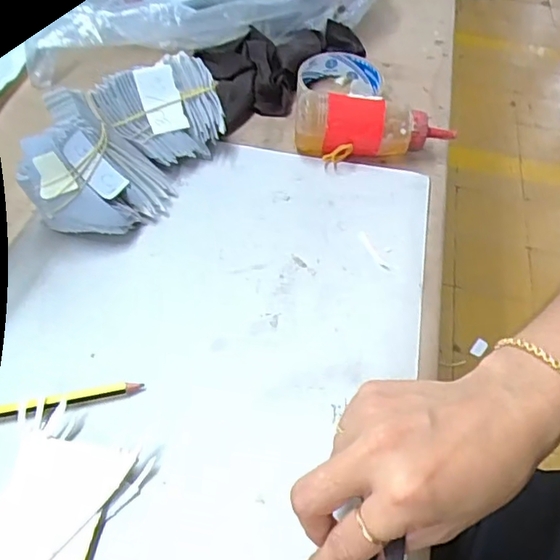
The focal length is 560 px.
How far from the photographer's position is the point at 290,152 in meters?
0.510

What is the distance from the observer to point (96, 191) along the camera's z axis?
40.1cm

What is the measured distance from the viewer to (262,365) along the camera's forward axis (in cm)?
36.2

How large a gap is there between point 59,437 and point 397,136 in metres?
0.348

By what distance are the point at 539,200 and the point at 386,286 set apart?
4.709 feet

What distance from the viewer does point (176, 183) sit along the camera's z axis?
0.471m

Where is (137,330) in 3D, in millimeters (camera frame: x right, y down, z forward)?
(-95, 34, 376)

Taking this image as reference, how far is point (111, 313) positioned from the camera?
1.256ft

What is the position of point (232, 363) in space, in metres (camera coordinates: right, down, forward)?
(-0.031, 0.054, 0.365)

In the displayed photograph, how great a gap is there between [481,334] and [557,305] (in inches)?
41.92

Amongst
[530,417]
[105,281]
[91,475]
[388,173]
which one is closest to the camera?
[530,417]

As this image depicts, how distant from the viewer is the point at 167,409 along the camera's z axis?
339 mm

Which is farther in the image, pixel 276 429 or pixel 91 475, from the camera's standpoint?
pixel 276 429

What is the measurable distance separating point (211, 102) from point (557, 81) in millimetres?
2014

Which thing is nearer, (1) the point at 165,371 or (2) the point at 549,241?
(1) the point at 165,371

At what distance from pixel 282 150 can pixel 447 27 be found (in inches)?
13.23

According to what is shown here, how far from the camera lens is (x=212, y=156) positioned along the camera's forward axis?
487 mm

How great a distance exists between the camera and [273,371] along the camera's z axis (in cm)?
36.0

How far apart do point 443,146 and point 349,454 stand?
1.123ft

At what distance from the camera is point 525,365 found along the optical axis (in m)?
0.285

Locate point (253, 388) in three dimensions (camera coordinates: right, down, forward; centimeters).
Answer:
(-1.7, 6.8, 35.3)

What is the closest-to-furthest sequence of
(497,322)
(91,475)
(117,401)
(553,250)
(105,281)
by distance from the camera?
(91,475) < (117,401) < (105,281) < (497,322) < (553,250)

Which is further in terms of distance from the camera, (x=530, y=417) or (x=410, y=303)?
(x=410, y=303)
